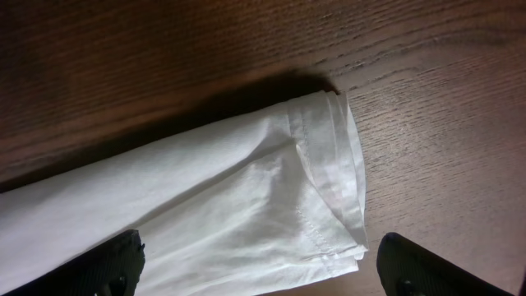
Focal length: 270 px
Relative to my fingertips, how far to the side is the white cloth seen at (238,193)? No need to be exact.
12 millimetres left
Depth estimate for the white cloth, please. No need to be exact.
~140 millimetres
